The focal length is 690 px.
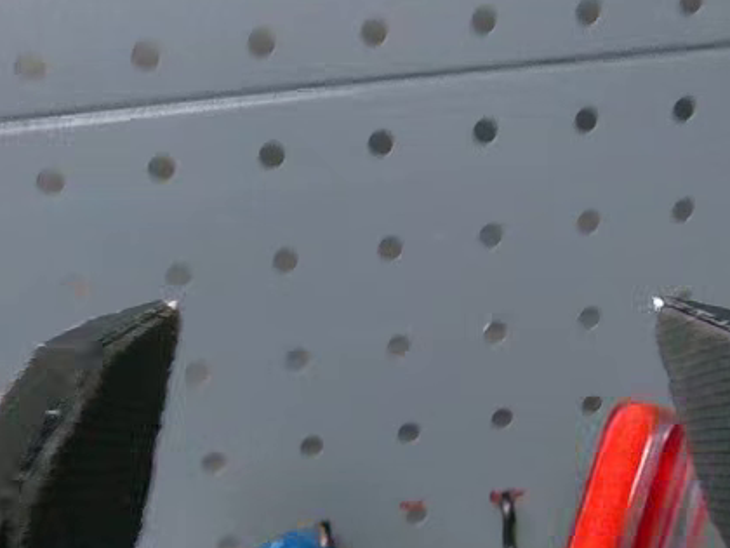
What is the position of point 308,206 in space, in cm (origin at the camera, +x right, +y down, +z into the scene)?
(-1.4, -1.7, 17.2)

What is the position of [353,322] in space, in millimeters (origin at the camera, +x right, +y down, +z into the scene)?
(-3, 13, 181)

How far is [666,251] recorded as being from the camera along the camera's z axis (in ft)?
0.62

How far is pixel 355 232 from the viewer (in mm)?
175

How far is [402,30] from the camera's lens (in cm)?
16.5

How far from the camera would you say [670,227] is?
187 millimetres

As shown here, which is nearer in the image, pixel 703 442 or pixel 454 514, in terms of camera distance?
pixel 703 442

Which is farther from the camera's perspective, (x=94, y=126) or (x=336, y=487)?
(x=336, y=487)

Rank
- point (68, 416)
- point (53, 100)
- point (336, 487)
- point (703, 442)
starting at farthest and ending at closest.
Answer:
point (336, 487) > point (53, 100) > point (703, 442) > point (68, 416)

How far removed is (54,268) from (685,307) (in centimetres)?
14.0

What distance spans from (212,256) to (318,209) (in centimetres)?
2.9

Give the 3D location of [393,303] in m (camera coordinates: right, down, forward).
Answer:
(0.007, 0.008, 0.181)

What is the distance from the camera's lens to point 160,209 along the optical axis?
167 millimetres

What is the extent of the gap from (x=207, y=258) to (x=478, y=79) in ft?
0.27

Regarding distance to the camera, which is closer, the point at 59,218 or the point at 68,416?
the point at 68,416

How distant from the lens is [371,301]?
0.592 feet

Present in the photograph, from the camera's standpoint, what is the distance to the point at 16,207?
16.2 centimetres

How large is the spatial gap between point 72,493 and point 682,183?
169 millimetres

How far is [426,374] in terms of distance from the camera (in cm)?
18.8

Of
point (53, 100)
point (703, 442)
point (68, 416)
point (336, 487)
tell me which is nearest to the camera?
point (68, 416)

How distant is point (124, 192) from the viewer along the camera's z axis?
0.17m

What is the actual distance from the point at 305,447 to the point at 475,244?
0.236 ft

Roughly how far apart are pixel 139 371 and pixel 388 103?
4.14 inches
